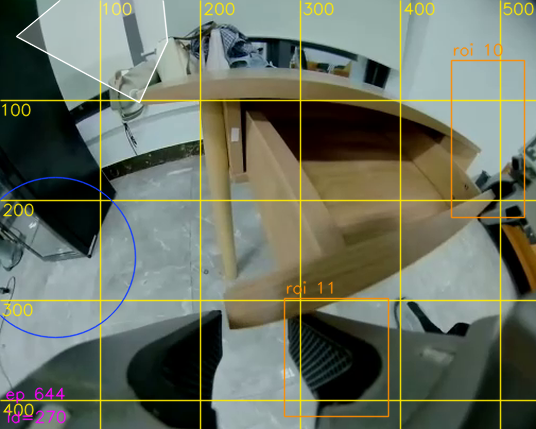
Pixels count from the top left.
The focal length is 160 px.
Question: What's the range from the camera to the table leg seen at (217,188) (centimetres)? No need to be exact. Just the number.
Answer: 25

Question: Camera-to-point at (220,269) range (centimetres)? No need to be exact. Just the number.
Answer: 46

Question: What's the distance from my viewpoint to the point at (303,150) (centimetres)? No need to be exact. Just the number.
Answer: 23

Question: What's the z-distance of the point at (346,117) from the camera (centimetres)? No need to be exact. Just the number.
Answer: 29

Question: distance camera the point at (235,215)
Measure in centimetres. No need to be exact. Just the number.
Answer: 60

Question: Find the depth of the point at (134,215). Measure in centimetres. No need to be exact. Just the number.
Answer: 58

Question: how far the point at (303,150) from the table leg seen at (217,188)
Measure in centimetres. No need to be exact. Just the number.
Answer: 15

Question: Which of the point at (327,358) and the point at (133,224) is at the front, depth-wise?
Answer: point at (327,358)

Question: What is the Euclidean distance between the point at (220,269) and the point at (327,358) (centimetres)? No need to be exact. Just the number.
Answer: 45

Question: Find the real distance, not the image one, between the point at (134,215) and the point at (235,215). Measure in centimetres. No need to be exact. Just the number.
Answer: 48

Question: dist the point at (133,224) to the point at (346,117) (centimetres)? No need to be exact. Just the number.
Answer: 81

